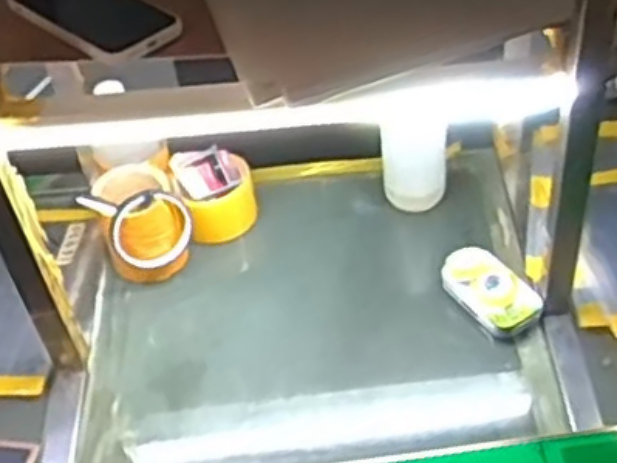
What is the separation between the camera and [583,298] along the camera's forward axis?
3.228 ft

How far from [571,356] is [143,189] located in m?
0.487

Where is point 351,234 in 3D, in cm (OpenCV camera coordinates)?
(5.6, 0.5, 114.2)

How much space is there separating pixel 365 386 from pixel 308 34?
38.4 cm

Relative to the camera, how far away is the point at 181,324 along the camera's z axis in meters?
1.093

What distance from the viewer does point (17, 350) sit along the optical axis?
0.963m

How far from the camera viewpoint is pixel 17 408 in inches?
36.57

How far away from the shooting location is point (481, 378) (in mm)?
922

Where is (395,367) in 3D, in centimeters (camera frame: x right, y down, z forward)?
(9.2, 14.3, 94.7)

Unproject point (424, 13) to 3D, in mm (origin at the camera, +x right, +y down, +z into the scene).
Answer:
(124, -226, 970)

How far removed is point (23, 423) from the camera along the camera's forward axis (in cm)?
91.5

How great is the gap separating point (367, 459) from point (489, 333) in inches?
7.66

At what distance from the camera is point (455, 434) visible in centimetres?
88.4

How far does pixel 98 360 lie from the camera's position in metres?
0.965

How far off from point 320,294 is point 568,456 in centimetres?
31.8

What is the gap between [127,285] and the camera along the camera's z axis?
1.067 m
